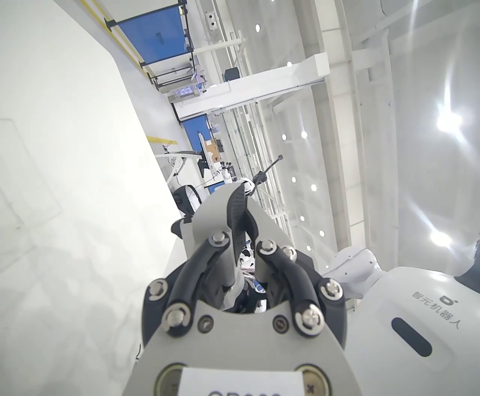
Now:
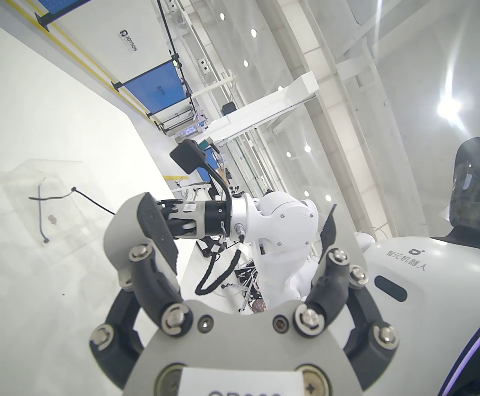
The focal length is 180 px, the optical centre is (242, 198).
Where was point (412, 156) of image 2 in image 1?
[404, 162]
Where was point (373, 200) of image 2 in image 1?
[356, 198]
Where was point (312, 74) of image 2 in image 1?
[326, 55]
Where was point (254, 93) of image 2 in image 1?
[261, 63]
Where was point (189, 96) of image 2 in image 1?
[190, 52]
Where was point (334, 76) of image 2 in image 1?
[347, 63]
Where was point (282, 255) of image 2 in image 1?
hidden
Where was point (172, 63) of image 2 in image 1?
[177, 9]
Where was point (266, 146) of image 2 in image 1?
[264, 124]
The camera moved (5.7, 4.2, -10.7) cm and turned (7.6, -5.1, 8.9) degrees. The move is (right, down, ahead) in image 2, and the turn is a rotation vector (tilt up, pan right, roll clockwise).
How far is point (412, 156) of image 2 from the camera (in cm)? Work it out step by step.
Match in image 1: (404, 162)
Lens distortion: too large to triangulate
Depth by eye ≈ 308.9 cm
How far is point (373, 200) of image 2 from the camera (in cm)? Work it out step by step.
Match in image 1: (356, 198)
Lens distortion: small
Corrected for the turn = (356, 198) rotated by (-7.6, 5.1, -8.9) degrees = (381, 202)
Shift in x = 381 − 373 = 8 px, too small to triangulate
Depth by eye ≈ 405.8 cm
